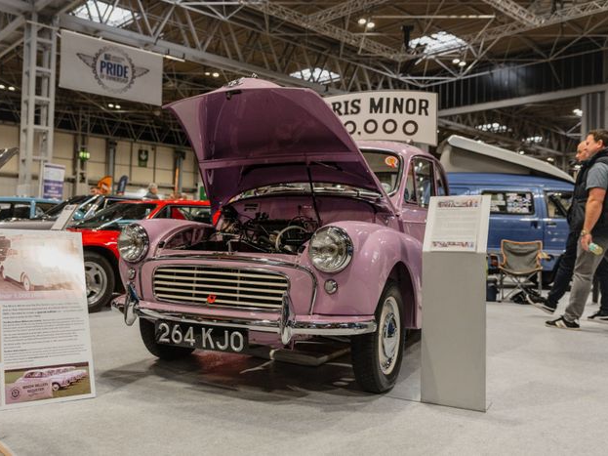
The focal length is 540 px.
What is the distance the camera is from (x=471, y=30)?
16.8m

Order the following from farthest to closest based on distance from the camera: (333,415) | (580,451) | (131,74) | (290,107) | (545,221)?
(131,74) → (545,221) → (290,107) → (333,415) → (580,451)

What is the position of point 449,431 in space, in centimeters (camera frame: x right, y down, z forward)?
(71, 99, 263)

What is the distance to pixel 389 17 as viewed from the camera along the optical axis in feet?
47.9

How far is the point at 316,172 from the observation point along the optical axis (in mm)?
4064

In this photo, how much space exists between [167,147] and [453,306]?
1272 inches

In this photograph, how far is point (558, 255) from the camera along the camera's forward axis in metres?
8.82

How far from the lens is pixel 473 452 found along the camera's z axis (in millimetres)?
2369

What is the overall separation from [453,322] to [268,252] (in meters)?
1.21

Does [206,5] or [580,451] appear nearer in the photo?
[580,451]

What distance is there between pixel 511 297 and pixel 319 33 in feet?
37.7

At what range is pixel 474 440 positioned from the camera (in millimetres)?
2510

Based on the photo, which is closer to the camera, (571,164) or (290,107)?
(290,107)

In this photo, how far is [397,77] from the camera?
19.2m

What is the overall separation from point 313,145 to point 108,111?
26.0m

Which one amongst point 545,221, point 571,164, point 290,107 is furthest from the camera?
point 545,221

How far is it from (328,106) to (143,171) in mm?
31120

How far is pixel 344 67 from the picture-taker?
784 inches

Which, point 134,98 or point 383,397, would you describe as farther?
point 134,98

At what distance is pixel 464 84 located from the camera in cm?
2108

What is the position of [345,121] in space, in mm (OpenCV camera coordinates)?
(547, -1390, 7053)

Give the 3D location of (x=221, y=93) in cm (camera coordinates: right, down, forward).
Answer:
(-52, -85, 339)

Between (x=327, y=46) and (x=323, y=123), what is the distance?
16.1m
